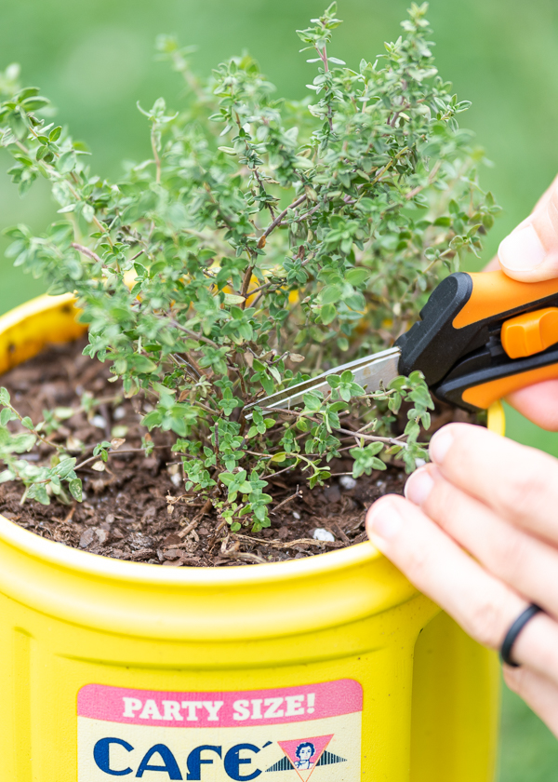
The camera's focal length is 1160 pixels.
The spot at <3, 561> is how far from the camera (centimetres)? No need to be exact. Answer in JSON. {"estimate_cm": 35}
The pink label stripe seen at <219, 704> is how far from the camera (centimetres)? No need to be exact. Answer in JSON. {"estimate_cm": 34}
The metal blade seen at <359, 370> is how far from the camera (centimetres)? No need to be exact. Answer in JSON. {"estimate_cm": 39}
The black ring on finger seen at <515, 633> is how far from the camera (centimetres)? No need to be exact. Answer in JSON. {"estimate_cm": 33}
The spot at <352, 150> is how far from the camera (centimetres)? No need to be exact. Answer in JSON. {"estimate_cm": 35}
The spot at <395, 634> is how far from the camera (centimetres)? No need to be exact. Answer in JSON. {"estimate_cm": 35}
